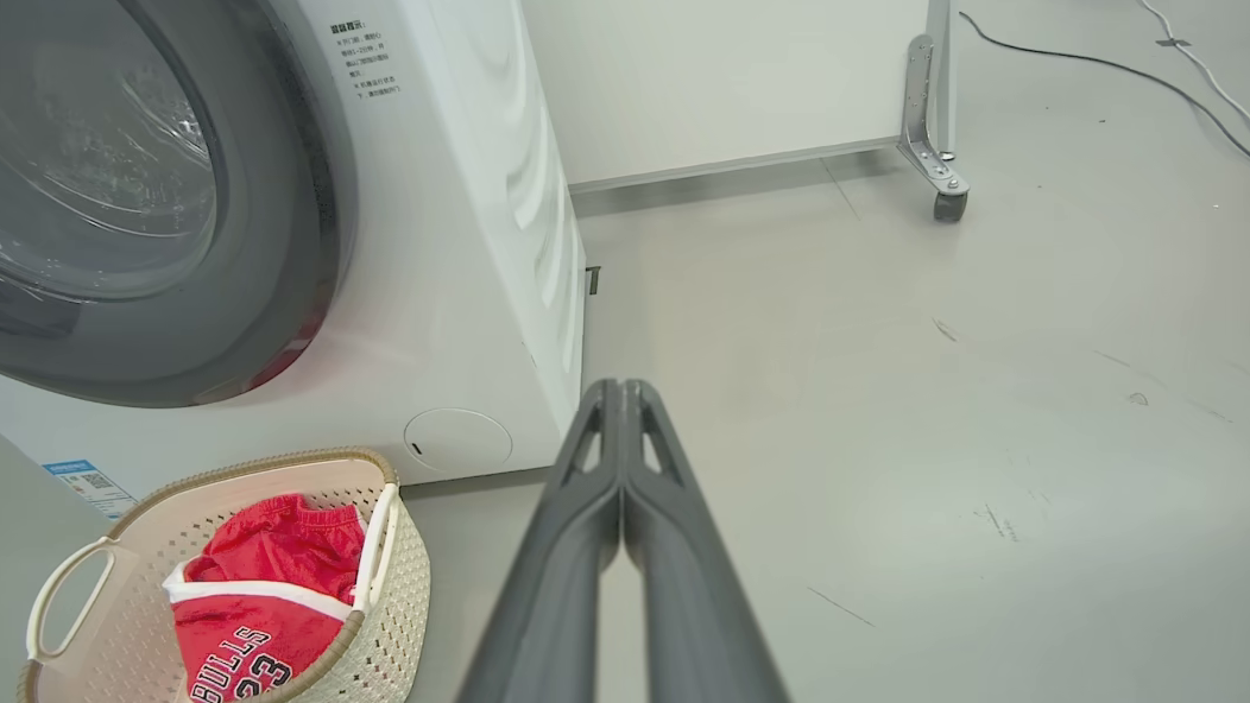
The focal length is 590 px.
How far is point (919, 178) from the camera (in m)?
0.972
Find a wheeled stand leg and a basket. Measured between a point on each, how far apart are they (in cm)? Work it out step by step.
Wheeled stand leg: at (916, 146), depth: about 92.5 cm
Basket: at (103, 684), depth: about 45.1 cm
Difference in the image plane: about 107.8 cm
Depth difference = 92.5 - 45.1 = 47.4 cm
Total distance = sqrt(difference in the image plane^2 + depth difference^2) = sqrt(107.8^2 + 47.4^2) = 117.8 cm
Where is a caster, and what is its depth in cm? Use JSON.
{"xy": [948, 203], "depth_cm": 84.0}
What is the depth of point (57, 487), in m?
0.793
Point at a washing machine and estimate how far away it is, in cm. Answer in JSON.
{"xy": [209, 227], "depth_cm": 43.3}
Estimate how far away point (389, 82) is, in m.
0.359
